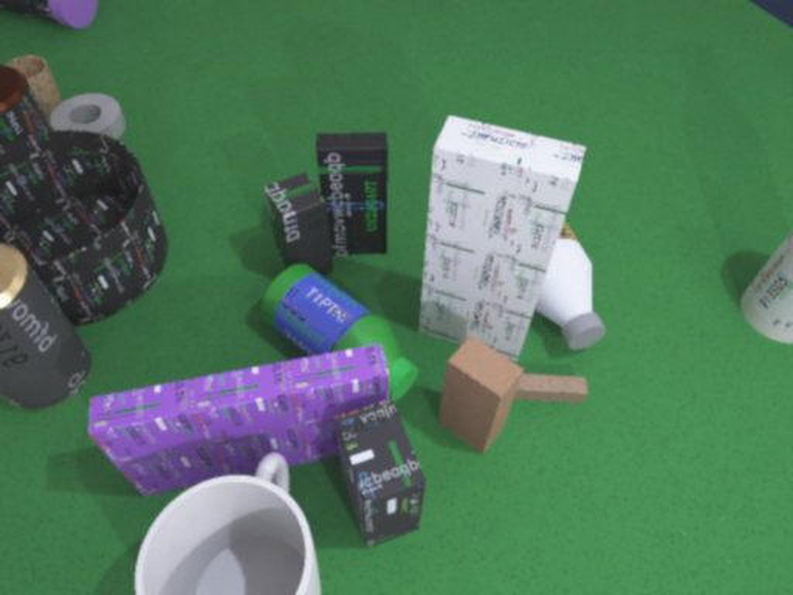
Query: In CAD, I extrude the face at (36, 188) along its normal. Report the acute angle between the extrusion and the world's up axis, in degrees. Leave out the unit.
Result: 89
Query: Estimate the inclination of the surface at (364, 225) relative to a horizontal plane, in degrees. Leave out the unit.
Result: 90
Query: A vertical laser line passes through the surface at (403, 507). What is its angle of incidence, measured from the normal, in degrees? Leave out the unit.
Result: 90
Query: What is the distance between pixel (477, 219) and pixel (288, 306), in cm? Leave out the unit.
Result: 16.3
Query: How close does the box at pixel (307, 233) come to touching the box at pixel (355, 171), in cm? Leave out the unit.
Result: 0.5
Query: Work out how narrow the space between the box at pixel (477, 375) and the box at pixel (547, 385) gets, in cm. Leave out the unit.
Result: 1.9
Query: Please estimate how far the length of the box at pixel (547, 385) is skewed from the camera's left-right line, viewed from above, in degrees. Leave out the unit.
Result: 3
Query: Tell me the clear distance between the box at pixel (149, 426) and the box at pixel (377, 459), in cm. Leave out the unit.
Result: 0.8
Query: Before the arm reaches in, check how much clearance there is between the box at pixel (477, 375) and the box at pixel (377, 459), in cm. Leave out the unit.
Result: 4.4
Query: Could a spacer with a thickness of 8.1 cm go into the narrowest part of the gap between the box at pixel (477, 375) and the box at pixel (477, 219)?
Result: no
